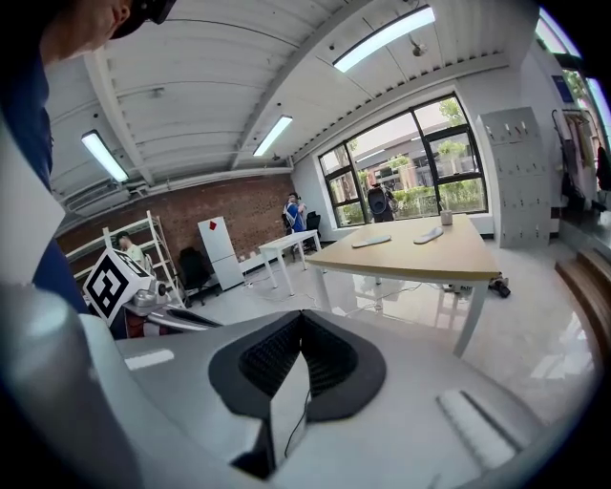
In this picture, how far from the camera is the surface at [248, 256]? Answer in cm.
Around 345.7cm.
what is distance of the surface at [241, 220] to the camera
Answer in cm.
I'd say 334.2cm.
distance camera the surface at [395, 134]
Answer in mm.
It's roughly 2171mm from the lens.
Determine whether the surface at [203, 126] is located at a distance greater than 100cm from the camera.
yes
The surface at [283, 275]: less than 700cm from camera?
yes
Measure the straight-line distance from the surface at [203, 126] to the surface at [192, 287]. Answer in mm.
The distance is about 2674mm.
